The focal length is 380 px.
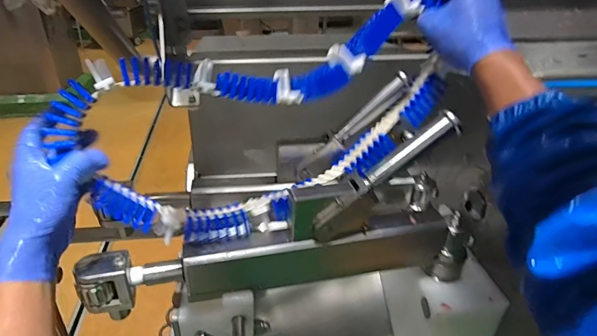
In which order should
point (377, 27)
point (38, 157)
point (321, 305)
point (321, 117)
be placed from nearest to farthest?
point (38, 157) → point (377, 27) → point (321, 305) → point (321, 117)

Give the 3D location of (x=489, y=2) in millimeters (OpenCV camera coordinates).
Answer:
(205, -181, 430)

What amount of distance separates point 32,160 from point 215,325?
27.9 cm

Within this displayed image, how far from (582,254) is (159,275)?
37.2 centimetres

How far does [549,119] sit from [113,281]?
43.7cm

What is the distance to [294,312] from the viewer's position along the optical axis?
62.6cm

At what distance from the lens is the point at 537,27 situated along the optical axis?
0.696m

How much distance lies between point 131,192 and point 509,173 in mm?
366

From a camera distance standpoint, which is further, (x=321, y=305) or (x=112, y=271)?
(x=321, y=305)

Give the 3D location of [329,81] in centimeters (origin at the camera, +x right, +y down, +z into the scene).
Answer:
(3.6, -10.7, 46.6)

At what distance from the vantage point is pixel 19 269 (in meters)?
0.295

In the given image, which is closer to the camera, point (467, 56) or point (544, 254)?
point (544, 254)

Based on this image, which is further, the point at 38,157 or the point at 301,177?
the point at 301,177

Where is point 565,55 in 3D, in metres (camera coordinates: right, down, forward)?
(0.508, -0.217, 0.776)

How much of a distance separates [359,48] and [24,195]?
15.46 inches

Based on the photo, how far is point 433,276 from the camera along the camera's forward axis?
0.530 m

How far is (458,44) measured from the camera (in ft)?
1.401

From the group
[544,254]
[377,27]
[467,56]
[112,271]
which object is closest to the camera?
[544,254]

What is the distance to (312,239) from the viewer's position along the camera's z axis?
0.427 metres

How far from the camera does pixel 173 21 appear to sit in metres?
0.535

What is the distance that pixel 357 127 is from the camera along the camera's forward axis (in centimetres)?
50.9

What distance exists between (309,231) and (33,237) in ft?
0.875

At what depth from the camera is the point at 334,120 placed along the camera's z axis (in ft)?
2.341
